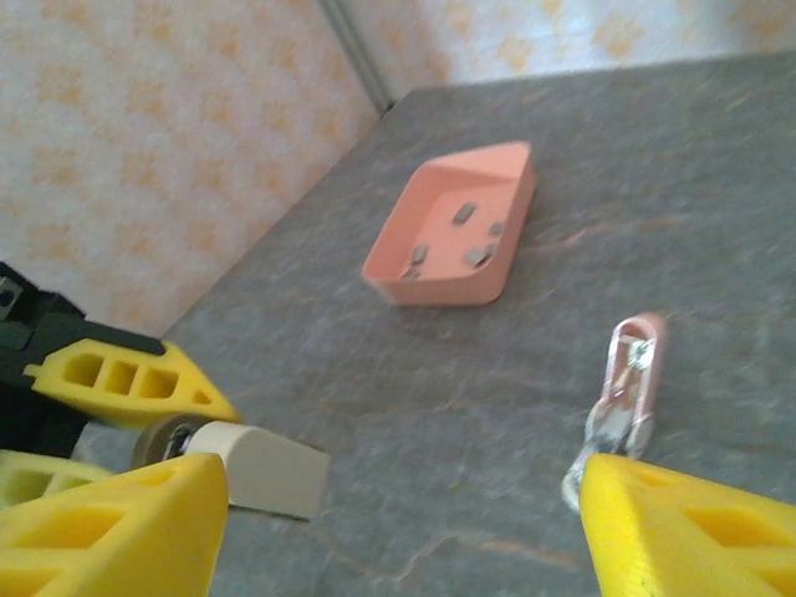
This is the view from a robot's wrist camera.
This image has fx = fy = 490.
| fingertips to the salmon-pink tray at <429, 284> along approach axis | 0.301 metres |
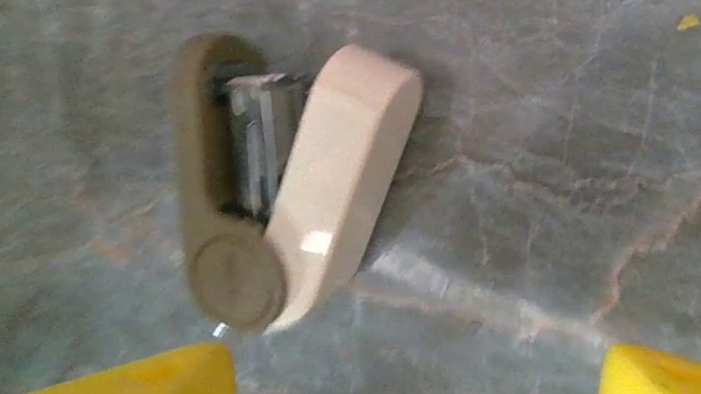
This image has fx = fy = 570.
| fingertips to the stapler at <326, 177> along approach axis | 0.033 metres |
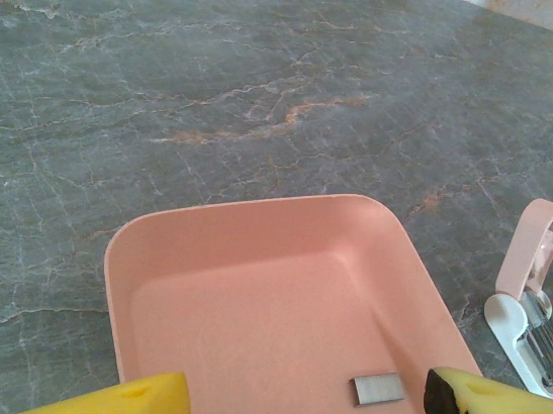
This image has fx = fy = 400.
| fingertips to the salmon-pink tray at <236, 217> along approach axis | 0.090 metres |
